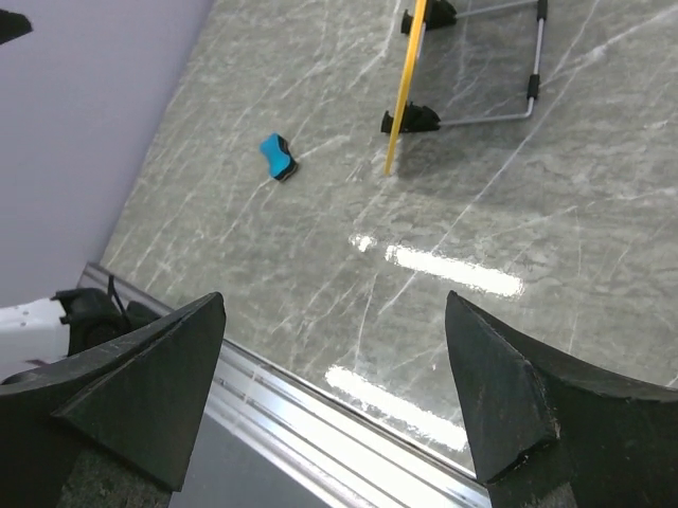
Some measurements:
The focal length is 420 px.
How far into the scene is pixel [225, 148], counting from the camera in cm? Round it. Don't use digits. Sixty-nine centimetres
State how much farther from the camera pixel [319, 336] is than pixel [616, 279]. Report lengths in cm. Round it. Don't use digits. Fourteen centimetres
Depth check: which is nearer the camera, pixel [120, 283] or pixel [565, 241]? Pixel [565, 241]
